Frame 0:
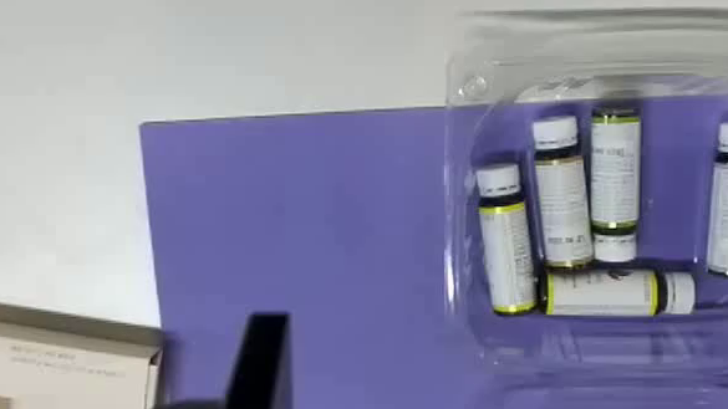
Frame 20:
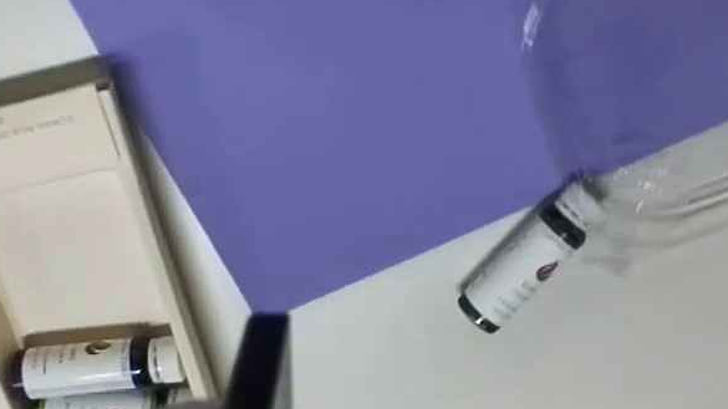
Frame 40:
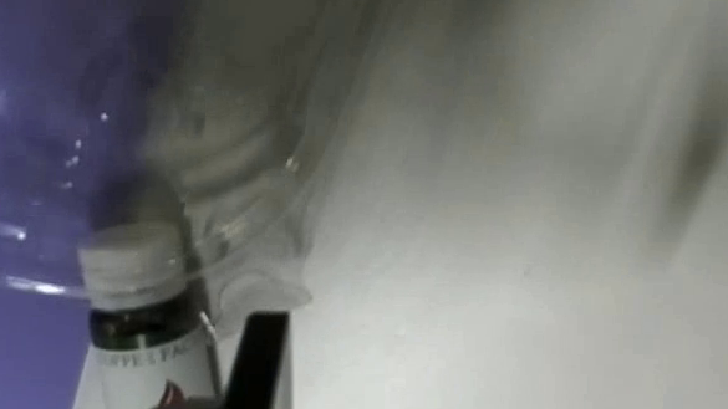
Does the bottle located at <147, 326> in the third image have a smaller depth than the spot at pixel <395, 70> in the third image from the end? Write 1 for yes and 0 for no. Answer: 1
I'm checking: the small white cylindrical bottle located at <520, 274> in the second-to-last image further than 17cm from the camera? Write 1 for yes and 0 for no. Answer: 1
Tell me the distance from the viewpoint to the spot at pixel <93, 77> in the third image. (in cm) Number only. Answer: 20
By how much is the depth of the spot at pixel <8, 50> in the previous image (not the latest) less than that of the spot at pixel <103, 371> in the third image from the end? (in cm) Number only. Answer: 10
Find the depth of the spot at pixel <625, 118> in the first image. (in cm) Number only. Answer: 45
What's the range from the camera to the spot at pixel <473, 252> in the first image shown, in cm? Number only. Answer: 49
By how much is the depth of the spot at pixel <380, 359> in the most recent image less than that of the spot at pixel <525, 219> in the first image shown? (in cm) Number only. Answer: 25
